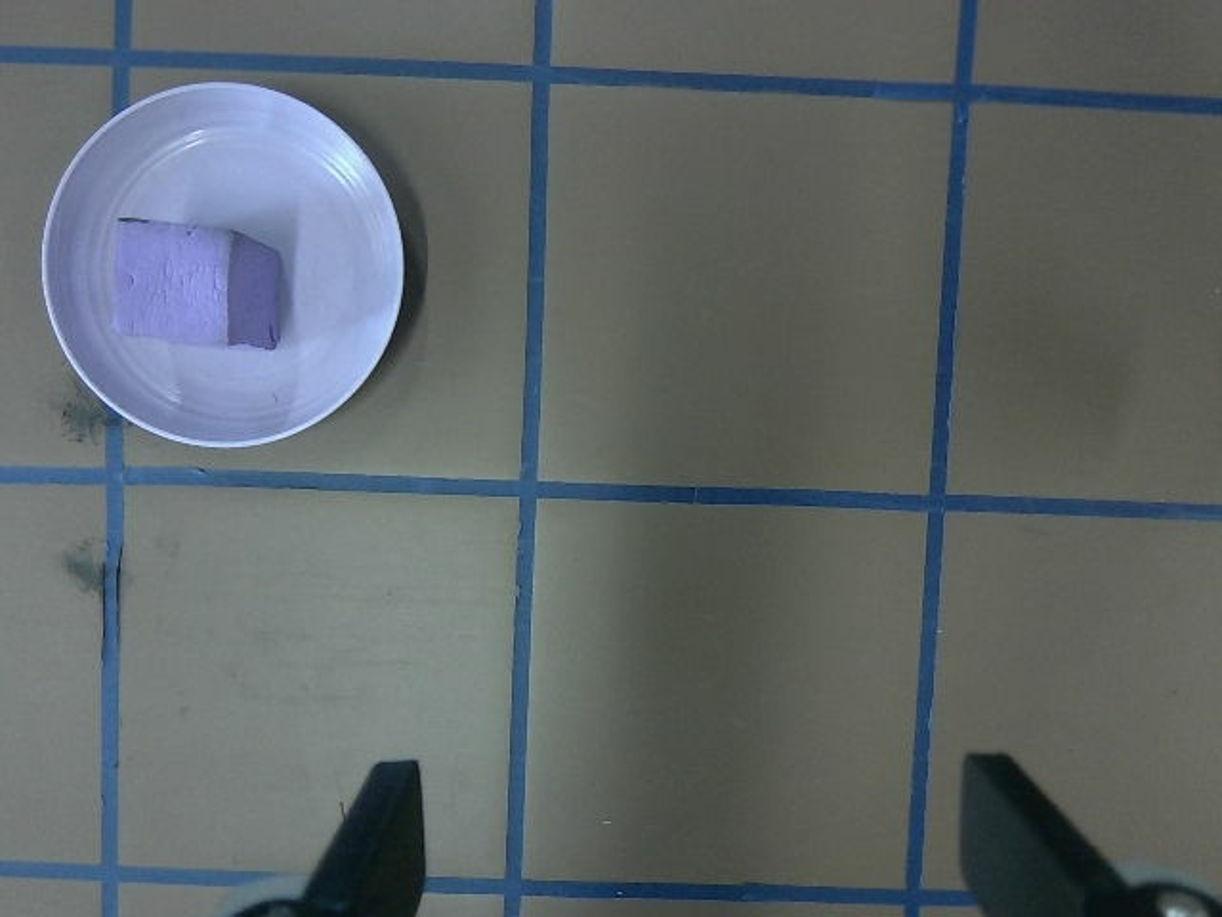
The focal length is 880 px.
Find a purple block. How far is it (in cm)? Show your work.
Position in the image: (197, 283)
Edges: (192, 345), (201, 227)
Apparent span = √((201 - 192)² + (345 - 227)²) = 118 px
Real span ≈ 6.0 cm
Depth = focal length · real span / apparent span = 880 · 6.0 / 118 = 44.7 cm
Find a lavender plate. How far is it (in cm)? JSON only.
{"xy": [325, 363], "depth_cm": 50.7}
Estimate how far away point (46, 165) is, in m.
0.505
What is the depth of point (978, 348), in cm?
51.7
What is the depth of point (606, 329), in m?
0.513
